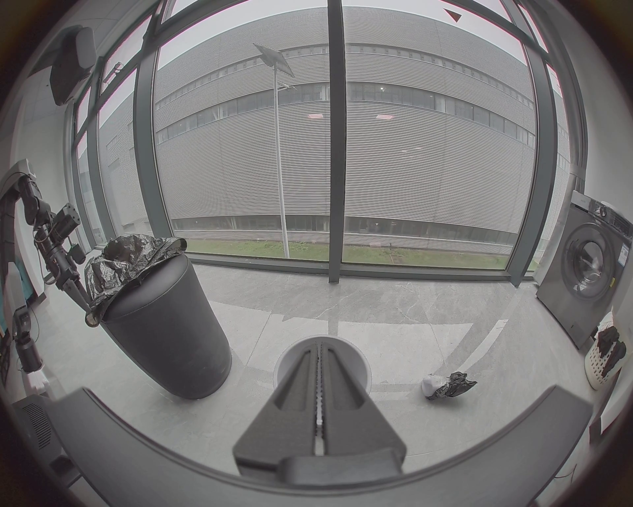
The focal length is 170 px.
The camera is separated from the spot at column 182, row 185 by 983 millimetres.
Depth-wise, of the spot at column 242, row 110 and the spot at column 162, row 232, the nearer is the spot at column 242, row 110.
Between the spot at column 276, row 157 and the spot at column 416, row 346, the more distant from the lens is the spot at column 276, row 157.
